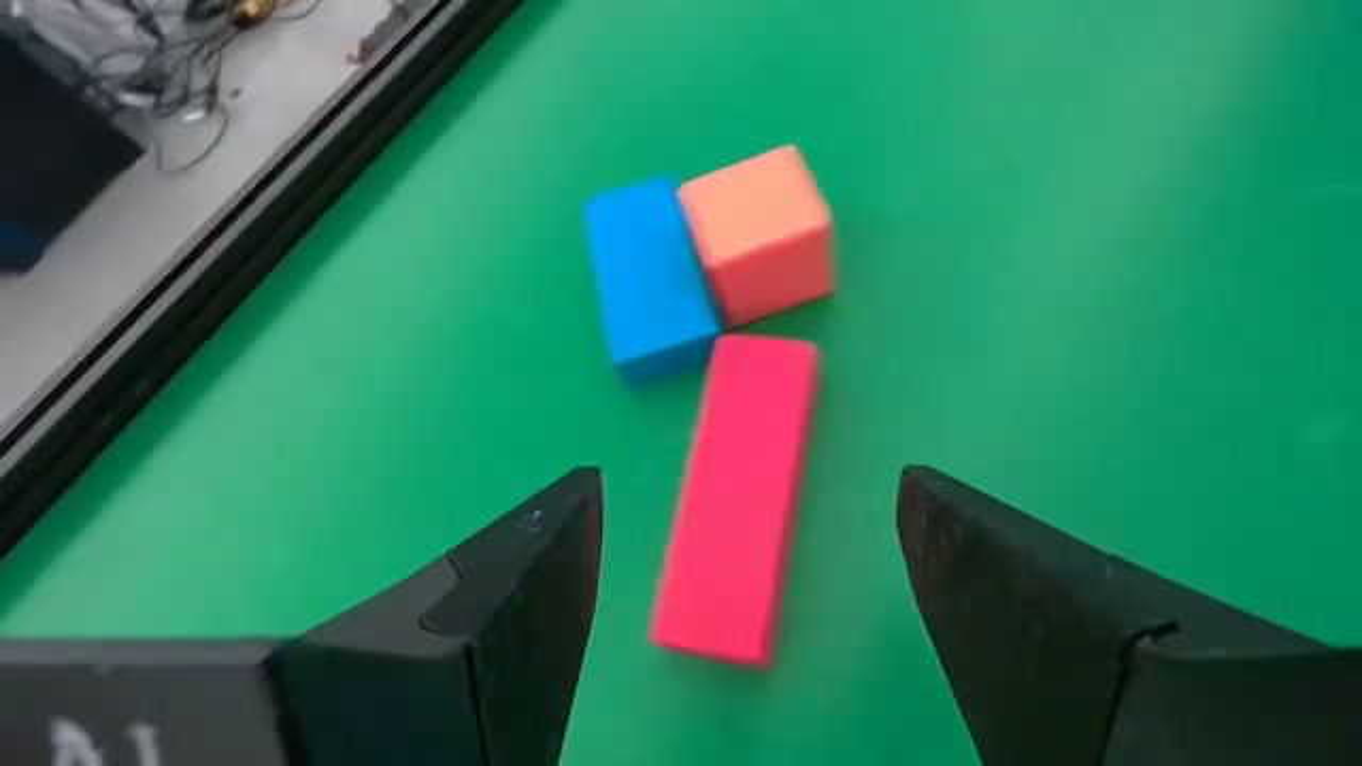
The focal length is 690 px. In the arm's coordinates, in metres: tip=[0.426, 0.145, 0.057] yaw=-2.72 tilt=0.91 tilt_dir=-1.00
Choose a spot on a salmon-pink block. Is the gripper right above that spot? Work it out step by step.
Salmon-pink block: pixel (716, 609)
Where the gripper would land: (773, 582)
Gap right in the picture ~ -0.013 m
Gap up in the picture ~ -0.004 m
Picture right, in the arm's axes = (cos(yaw), sin(yaw)) = (cos(-2.72), sin(-2.72)) = (-0.912, -0.409)
Picture up, in the arm's axes = (-sin(yaw), cos(yaw)) = (0.409, -0.912)
Move = gap right * picture right + gap up * picture up = -0.013 * (-0.912, -0.409) + (-0.004) * (0.409, -0.912) = (0.010, 0.009) m
Target = tip + move = (0.426, 0.145) + (0.010, 0.009) = (0.436, 0.154) m
Length of the move = sqrt(0.010**2 + 0.009**2) = 0.013 m
Lined up (within 0.02 m)? 0.013 < 0.02, so yes
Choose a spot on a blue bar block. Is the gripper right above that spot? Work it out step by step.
Blue bar block: pixel (660, 315)
Where the gripper would land: (773, 582)
Gap right in the picture ~ -0.026 m
Gap up in the picture ~ 0.072 m
Picture right, in the arm's axes = (cos(yaw), sin(yaw)) = (cos(-2.72), sin(-2.72)) = (-0.912, -0.409)
Picture up, in the arm's axes = (-sin(yaw), cos(yaw)) = (0.409, -0.912)
Move = gap right * picture right + gap up * picture up = -0.026 * (-0.912, -0.409) + 0.072 * (0.409, -0.912) = (0.053, -0.055) m
Target = tip + move = (0.426, 0.145) + (0.053, -0.055) = (0.479, 0.090) m
Length of the move = sqrt(0.053**2 + (-0.055)**2) = 0.076 m
Lined up (within 0.02 m)? 0.076 >= 0.02, so no
